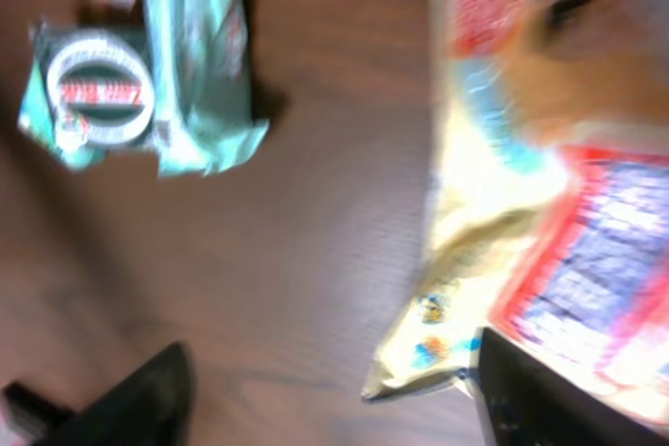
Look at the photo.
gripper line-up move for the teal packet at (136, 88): Left 10.1 cm and up 4.7 cm
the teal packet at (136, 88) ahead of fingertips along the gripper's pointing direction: 15.4 cm
